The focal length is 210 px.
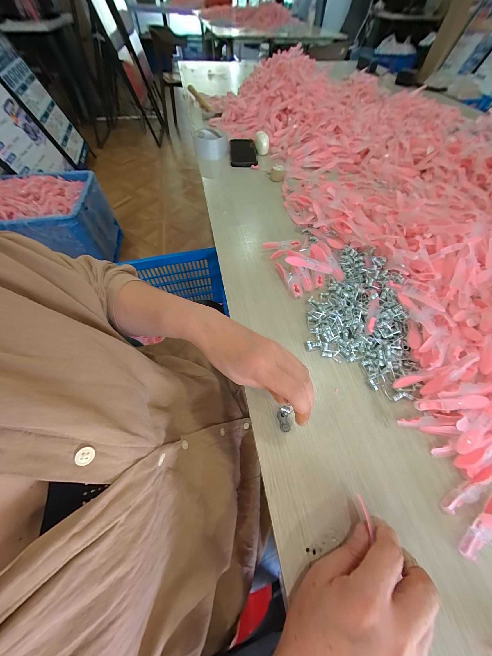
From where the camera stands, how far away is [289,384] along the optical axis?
19.4cm

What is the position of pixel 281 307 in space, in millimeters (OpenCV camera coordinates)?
(57, -33, 349)

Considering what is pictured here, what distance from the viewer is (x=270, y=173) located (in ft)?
1.838

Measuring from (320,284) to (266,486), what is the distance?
0.299 metres

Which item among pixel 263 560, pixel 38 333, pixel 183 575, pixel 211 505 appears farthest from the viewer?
pixel 263 560

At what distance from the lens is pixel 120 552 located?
0.472ft

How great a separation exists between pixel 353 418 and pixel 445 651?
0.179 metres

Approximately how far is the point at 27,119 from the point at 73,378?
195.2cm

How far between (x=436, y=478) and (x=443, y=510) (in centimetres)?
2.7

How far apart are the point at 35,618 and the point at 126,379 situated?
0.449 ft

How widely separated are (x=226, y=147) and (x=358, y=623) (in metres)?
0.835

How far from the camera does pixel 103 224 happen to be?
1.174 meters

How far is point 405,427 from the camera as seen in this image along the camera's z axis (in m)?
0.258

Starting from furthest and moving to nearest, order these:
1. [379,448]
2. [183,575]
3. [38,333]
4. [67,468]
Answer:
1. [379,448]
2. [183,575]
3. [38,333]
4. [67,468]

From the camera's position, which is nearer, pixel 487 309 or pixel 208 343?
pixel 208 343

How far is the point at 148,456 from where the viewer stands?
0.611ft

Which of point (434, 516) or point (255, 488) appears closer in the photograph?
point (434, 516)

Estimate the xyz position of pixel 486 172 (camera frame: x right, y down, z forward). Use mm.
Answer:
(570, -368, 508)

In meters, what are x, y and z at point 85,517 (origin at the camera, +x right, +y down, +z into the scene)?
(-0.101, 0.119, 0.135)

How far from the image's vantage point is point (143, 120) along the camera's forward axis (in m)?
1.585

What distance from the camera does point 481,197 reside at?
480mm

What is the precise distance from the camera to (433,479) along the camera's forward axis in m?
0.233

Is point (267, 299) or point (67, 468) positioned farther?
point (267, 299)
